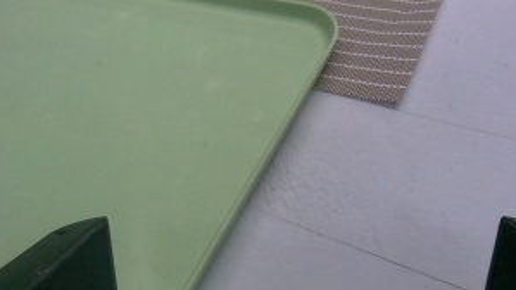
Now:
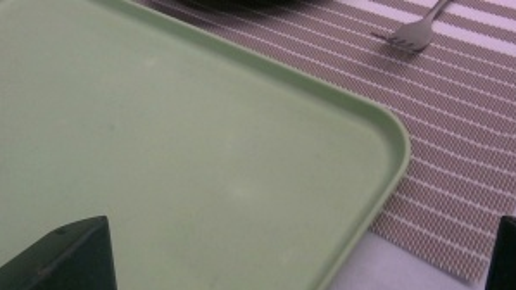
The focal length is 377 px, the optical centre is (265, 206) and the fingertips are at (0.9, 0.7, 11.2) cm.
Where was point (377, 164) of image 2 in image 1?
[314, 48]
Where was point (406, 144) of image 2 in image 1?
[335, 31]
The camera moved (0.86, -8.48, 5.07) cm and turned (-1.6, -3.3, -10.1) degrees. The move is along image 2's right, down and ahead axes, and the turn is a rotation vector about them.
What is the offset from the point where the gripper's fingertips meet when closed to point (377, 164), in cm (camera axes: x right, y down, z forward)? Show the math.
Match in image 1: (314, 48)
Lens distortion: small
Without the rotation = (314, 48) rotated by (1.6, 3.3, 10.1) degrees = (366, 47)
Parallax in y = 47 - 164 = -117 px
Pixels from centre = 47 - 206 = -159 px
Depth = (focal length × move down - pixels from centre × move ahead) / parallax = (377 × (-8.48) - (-159) × 5.07) / (-117) = (-3196.96 - (-806.13)) / (-117) = -2390.83 / (-117) = 20.4 cm
Right of the camera = (x - centre x) × depth / focal length = (377 - 265) × 20.4 / 377 = 6.1 cm
Down from the camera = (y - centre y) × depth / focal length = (164 - 206) × 20.4 / 377 = -2.3 cm
Offset = (right, down, depth) - fingertips = (6.1, -2.3, 20.4) - (0.9, 0.7, 11.2) = (5.2, -3.0, 9.2) cm
Is that point where the fingertips would close? no
